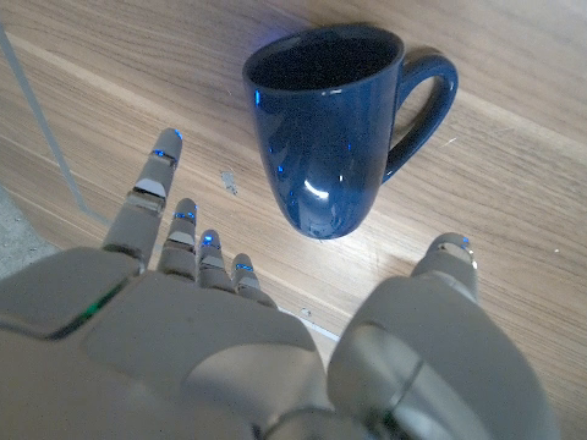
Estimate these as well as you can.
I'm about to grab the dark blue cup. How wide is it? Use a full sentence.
Measured across, the dark blue cup comes to 0.115 m.
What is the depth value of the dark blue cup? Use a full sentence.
Seen from the camera, the dark blue cup lies at a depth of 0.123 m.
